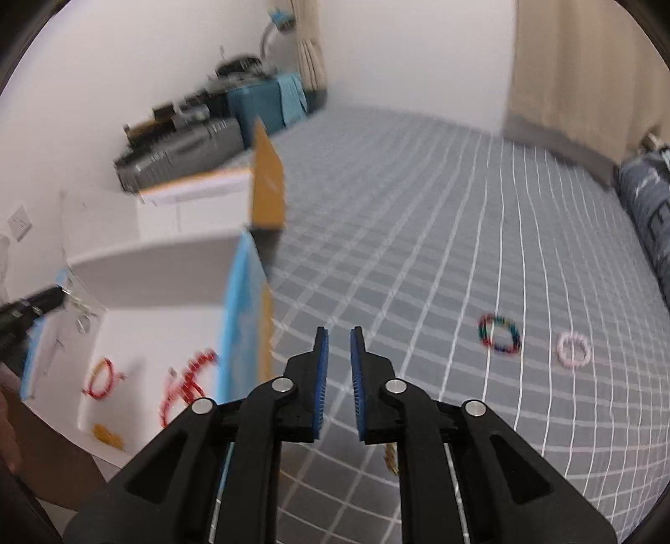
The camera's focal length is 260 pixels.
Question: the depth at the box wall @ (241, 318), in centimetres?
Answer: 20 cm

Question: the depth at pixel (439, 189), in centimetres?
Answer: 59 cm

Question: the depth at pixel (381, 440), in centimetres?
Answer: 6 cm

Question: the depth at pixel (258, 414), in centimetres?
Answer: 6 cm

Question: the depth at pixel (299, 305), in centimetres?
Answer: 33 cm

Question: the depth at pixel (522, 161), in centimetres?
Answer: 71 cm

